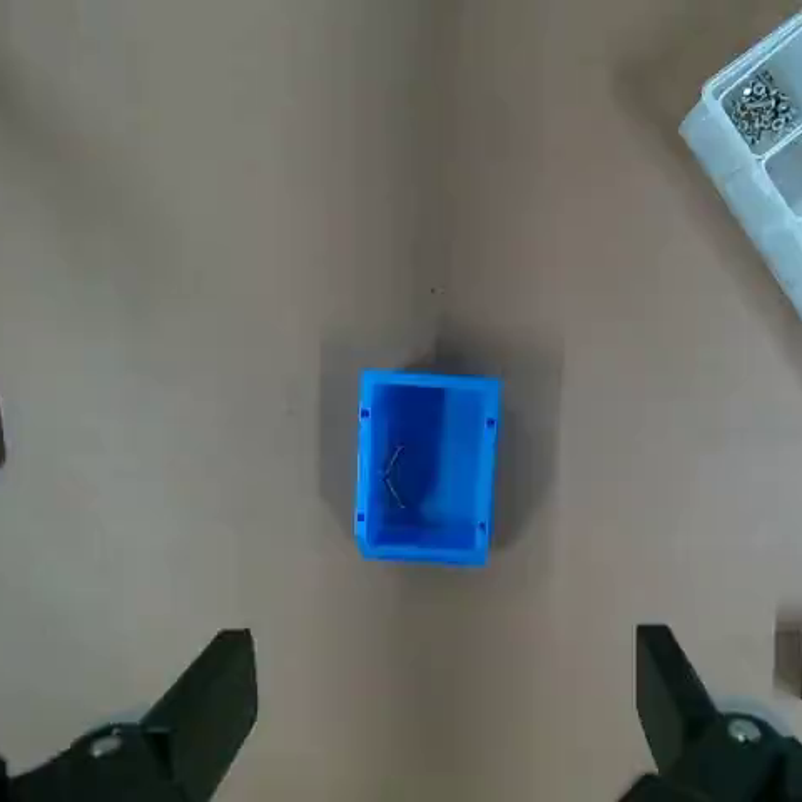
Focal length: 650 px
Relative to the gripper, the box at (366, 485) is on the left.
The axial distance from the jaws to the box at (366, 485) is 37.6 centimeters.
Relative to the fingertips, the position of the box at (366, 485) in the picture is higher.
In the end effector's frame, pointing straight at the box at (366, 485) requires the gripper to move down.
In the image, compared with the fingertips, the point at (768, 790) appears lower.
